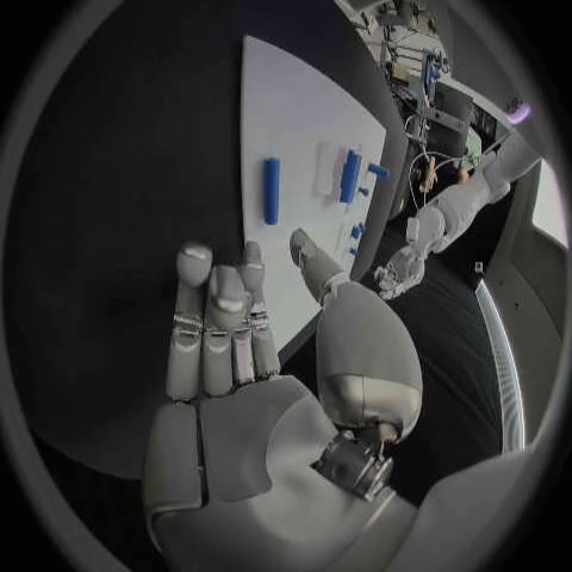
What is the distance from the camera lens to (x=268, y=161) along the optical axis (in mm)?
119

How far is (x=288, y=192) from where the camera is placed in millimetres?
166

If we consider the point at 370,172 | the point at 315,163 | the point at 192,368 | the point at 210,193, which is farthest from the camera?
the point at 370,172

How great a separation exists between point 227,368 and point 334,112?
0.790 feet

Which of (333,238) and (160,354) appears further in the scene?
(333,238)

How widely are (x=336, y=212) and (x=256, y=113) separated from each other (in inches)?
7.51

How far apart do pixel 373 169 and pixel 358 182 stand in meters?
0.04

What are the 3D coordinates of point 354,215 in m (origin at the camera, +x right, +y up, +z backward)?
(0.157, 0.122, -0.314)

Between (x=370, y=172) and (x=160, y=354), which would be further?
(x=370, y=172)

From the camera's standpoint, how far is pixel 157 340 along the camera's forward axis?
0.423 feet

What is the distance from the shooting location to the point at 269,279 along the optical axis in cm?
20.9

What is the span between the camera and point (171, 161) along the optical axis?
3.22 inches

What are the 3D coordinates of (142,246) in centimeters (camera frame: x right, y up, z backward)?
(-10.4, 2.3, -9.1)

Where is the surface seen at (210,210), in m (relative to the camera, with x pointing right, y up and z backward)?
(-0.060, 0.050, -0.121)

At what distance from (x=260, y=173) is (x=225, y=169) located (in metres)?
0.03

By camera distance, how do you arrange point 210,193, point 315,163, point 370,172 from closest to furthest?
1. point 210,193
2. point 315,163
3. point 370,172

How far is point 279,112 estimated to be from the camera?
113 mm

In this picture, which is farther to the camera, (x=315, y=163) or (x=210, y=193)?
(x=315, y=163)

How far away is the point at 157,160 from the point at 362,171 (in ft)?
1.03

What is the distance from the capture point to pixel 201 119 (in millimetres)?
82

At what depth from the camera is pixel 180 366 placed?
7.0 cm

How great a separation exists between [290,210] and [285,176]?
0.03 m

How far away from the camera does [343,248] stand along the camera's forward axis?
0.35 metres
